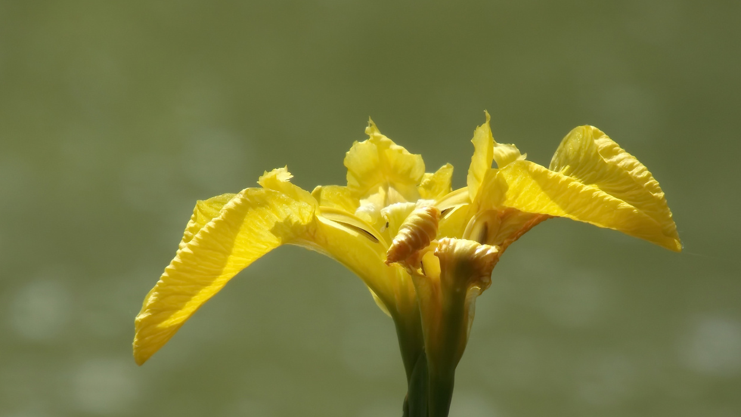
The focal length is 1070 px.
Q: How much is the distance from the yellow iris flower near (x=408, y=234) to the yellow petal near (x=576, y=201)? Give it in centimetres. Answer in JSON.
A: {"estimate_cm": 2.8}
Q: What depth would a depth sensor at the camera report for the yellow iris flower? Give it in centimetres. Answer in JSON.
A: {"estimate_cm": 17.0}
